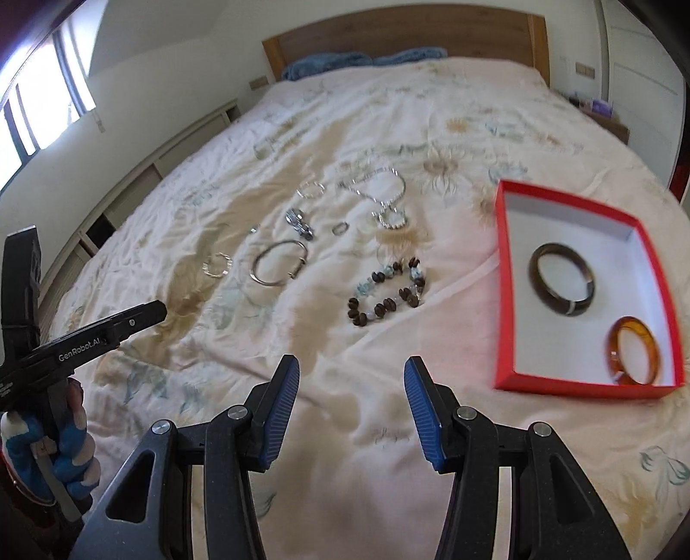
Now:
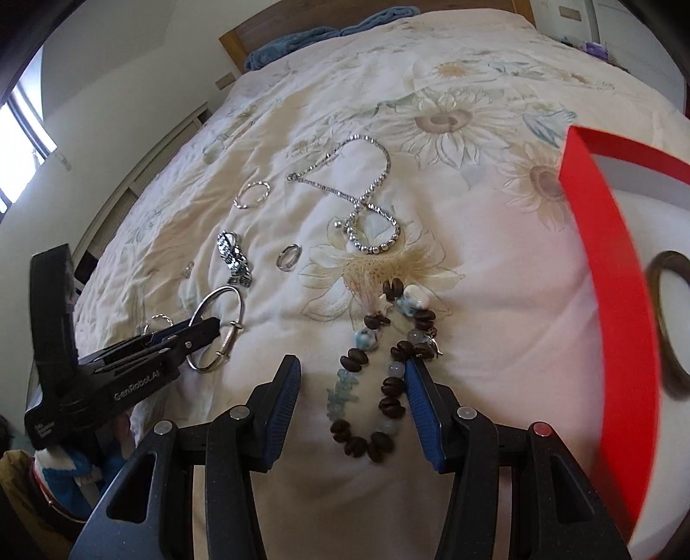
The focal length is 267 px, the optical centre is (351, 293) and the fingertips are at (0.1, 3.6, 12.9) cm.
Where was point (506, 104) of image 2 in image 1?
[483, 160]
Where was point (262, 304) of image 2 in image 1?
[323, 251]
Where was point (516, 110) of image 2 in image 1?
[487, 165]
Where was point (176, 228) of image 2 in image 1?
[247, 200]
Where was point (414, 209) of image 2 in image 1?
[415, 212]
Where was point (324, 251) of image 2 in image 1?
[364, 226]
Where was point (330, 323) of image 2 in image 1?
[366, 258]
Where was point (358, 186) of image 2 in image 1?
[385, 197]
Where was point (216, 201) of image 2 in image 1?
[280, 189]
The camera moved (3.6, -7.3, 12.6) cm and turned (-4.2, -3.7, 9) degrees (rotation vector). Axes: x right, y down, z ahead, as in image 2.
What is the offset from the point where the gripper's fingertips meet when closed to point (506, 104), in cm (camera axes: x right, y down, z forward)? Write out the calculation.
Same point in image 1: (483, 160)
Lens distortion: too large to triangulate
Depth by eye ≈ 16.6 cm
Right of the camera ≈ 14.3 cm
Down from the camera ≈ -17.3 cm
From the fingertips = (right, down, depth) − fingertips = (14.3, -17.3, 16.6) − (0.1, 3.6, 12.9) = (14.2, -20.9, 3.7) cm
Between the fingers? no
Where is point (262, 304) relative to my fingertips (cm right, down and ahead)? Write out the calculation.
Same point in image 1: (323, 251)
Lens distortion: small
Without the rotation = (323, 251) rotated by (4.2, 3.7, -9) degrees = (332, 235)
Shift in x = 332 − 262 = 70 px
Pixels from centre = 332 − 351 = -19 px
Depth = (focal length × move right − pixels from centre × move ahead) ÷ shift = (267 × 3.6 − (-19) × 12.6) ÷ 70 = (961.2 − (-239.4)) ÷ 70 = 1200.6 ÷ 70 = 17.2 cm
Right of the camera ≈ -6.0 cm
Down from the camera ≈ 0.8 cm
From the fingertips = (right, down, depth) − fingertips = (-6.0, 0.8, 17.2) − (0.1, 3.6, 12.9) = (-6.1, -2.8, 4.3) cm
Between the fingers? no
